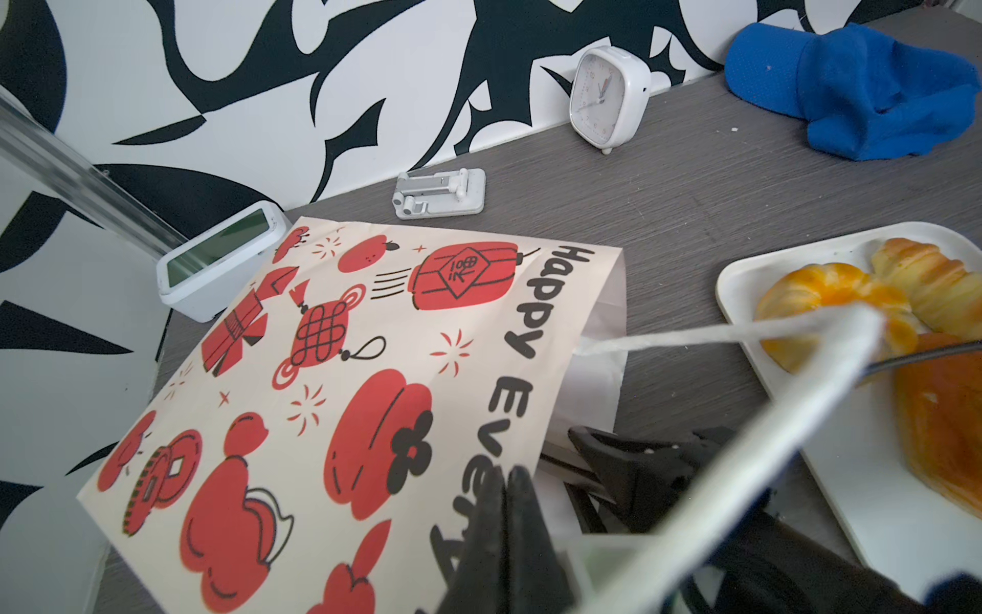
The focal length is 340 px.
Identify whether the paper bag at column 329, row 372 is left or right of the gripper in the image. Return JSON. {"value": "left"}
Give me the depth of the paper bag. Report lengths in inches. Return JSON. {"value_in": 6.7}
